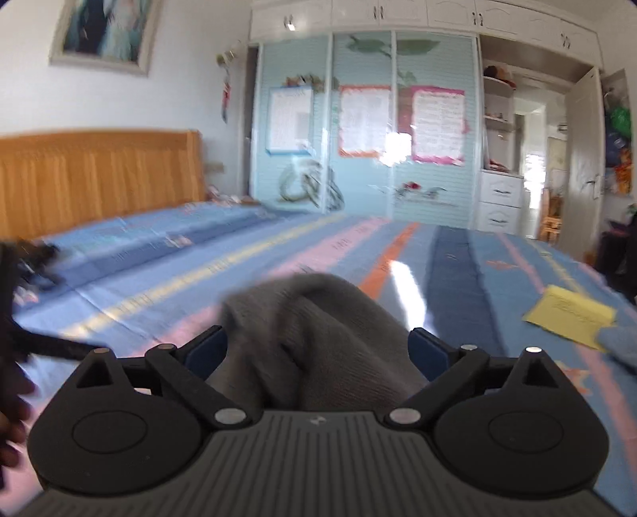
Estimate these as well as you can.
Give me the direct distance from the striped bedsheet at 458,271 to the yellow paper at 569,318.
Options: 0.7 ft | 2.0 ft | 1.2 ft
1.2 ft
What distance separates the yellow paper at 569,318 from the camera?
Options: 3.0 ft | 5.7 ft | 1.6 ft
1.6 ft
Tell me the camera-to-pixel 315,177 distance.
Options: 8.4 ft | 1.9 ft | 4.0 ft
8.4 ft
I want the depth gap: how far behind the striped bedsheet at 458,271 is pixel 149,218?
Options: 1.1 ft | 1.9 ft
1.9 ft
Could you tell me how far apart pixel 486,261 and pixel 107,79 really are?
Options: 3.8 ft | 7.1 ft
7.1 ft
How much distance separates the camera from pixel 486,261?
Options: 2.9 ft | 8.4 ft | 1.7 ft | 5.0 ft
2.9 ft
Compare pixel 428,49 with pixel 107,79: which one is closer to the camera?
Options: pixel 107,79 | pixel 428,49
pixel 107,79
